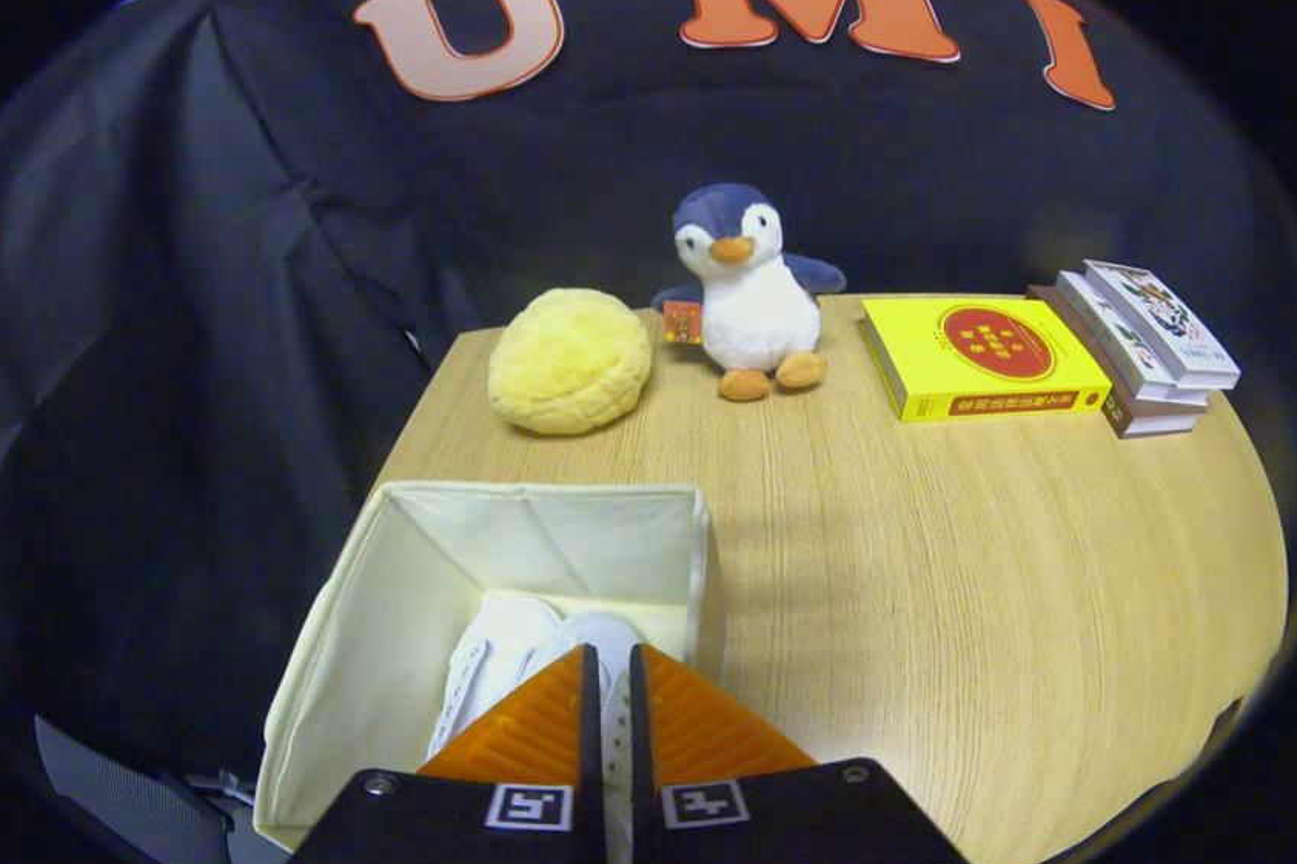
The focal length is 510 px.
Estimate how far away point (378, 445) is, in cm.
92.5
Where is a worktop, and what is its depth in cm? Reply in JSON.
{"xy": [958, 613], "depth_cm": 28.2}
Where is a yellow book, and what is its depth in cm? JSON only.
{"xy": [981, 354], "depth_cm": 39.8}
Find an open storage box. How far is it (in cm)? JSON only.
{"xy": [404, 598], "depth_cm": 27.9}
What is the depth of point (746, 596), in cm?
34.2
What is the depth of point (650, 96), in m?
0.486
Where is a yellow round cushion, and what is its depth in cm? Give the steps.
Location: (569, 359)
Edge pixels: (489, 362), (653, 362)
Span in the image = 653 - 489 = 164 px
True span ≈ 15.4 cm
Depth = focal length × true span / span in the image = 510 × 15.4 / 164 = 47.9 cm
